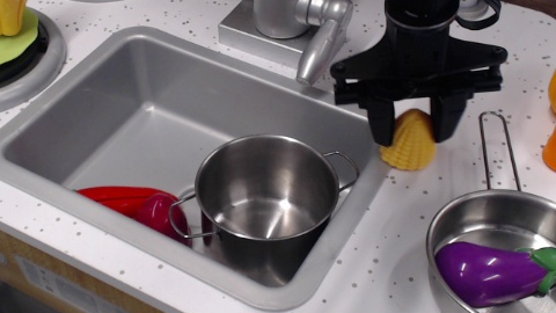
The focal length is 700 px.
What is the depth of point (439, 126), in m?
0.458
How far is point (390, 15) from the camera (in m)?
0.386
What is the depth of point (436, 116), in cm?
46.7
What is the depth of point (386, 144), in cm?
46.6
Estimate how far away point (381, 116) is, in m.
0.442
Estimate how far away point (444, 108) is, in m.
0.437
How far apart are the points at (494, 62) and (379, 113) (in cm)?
7.4
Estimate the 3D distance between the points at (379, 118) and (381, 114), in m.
0.004
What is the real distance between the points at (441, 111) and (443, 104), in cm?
0.7
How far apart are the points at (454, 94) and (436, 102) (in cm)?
3.6
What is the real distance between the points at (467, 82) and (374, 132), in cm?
6.6
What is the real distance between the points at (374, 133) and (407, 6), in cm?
10.0
